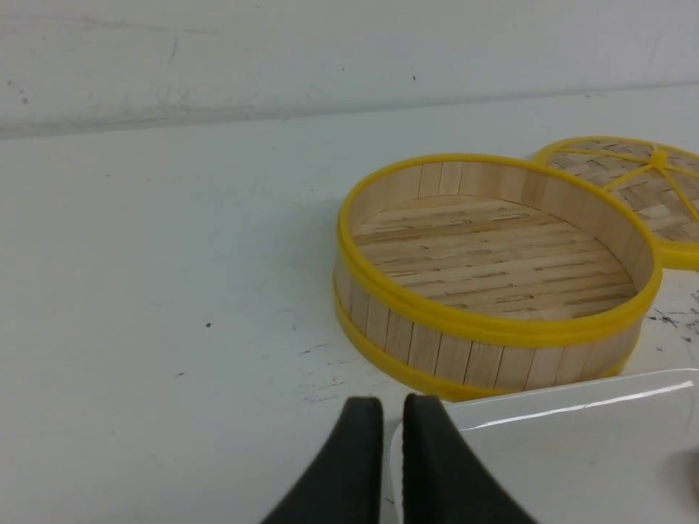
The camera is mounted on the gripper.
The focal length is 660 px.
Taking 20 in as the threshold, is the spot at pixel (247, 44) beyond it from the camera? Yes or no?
Yes
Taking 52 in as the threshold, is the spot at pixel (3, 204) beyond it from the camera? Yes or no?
No
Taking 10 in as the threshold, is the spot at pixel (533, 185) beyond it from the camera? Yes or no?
Yes
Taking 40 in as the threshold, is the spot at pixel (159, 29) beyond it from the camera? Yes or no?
No
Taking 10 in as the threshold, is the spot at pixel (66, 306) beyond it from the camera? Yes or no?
Yes
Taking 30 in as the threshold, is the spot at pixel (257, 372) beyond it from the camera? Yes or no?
No
